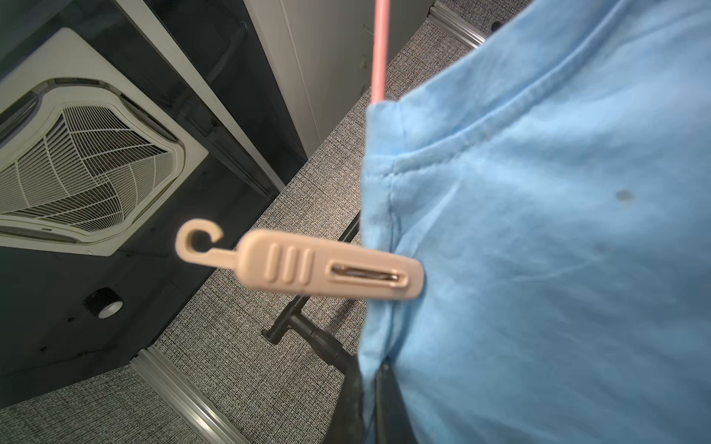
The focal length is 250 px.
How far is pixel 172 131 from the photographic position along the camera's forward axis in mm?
1328

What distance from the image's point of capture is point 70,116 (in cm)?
95.3

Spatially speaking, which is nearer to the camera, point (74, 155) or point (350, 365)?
point (350, 365)

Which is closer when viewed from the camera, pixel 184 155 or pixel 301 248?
pixel 301 248

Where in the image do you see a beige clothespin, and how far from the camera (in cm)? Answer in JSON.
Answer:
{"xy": [330, 271], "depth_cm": 8.3}

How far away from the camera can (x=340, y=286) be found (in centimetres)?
8.6

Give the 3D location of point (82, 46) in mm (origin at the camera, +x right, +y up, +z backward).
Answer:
(-978, 588, -866)

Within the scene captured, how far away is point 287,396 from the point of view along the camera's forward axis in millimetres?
582

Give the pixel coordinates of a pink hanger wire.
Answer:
(380, 50)

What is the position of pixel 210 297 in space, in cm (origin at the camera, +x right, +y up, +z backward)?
(-37.2, -16.2, -60.1)

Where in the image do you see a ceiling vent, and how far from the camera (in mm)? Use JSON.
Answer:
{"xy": [76, 165], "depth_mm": 1076}

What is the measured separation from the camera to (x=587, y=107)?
82 mm

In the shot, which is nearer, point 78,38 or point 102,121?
point 78,38

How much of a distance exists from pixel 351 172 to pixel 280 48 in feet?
3.370

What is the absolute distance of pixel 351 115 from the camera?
72.1cm

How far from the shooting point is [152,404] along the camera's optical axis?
0.545 metres

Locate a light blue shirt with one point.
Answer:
[558,230]

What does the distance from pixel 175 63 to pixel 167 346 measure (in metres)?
1.089

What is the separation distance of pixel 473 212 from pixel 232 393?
27.40 inches

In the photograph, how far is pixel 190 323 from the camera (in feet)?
1.927

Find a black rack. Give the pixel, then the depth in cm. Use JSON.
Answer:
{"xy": [308, 333], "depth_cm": 35.9}

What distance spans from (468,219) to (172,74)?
1.545 metres
